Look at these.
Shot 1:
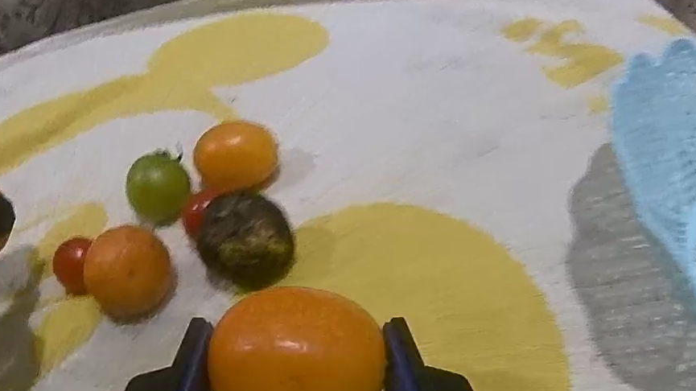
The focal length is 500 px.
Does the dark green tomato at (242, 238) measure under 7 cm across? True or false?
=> True.
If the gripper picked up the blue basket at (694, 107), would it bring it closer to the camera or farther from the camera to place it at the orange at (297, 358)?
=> closer
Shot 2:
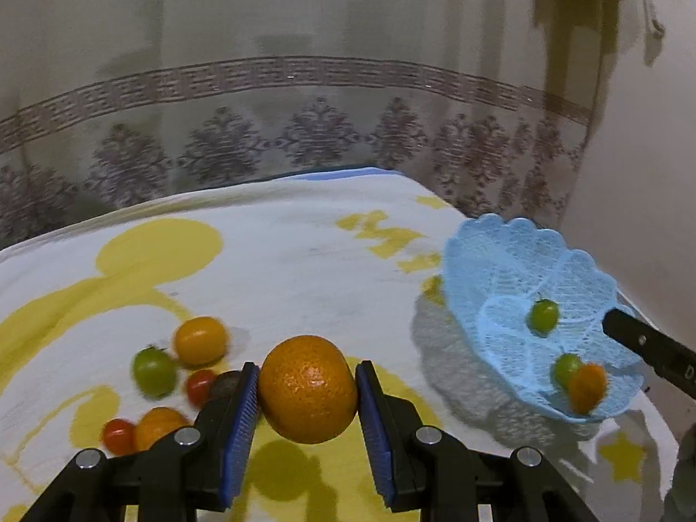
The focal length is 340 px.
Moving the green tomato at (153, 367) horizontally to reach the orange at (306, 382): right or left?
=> right
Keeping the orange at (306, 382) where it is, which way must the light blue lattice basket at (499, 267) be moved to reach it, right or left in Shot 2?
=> left
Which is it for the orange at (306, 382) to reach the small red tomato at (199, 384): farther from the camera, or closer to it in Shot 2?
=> farther
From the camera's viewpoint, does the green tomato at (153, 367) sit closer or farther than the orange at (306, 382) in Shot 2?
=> farther
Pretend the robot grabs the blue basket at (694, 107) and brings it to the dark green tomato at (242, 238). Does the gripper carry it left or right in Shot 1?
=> left
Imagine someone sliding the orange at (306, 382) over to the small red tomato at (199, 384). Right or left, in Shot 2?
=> left
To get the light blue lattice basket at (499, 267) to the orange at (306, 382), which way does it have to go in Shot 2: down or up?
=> down
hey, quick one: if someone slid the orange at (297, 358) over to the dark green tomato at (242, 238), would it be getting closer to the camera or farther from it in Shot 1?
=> farther
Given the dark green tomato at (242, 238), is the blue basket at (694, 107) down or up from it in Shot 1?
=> up
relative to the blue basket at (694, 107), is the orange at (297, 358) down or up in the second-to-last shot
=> down
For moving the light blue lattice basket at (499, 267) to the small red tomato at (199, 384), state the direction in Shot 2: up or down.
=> down
